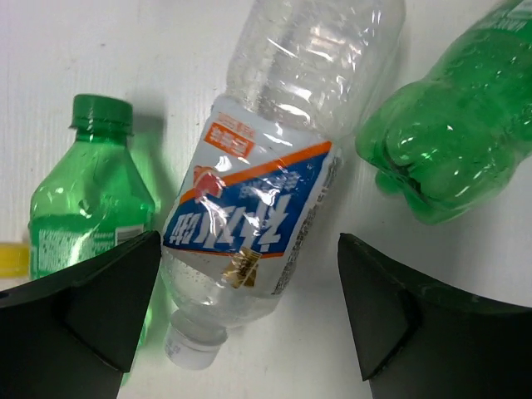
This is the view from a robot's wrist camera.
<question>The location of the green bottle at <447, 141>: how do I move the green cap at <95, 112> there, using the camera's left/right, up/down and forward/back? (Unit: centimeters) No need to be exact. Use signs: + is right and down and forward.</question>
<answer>(16, 2, -4)</answer>
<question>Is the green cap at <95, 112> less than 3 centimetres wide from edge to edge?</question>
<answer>yep</answer>
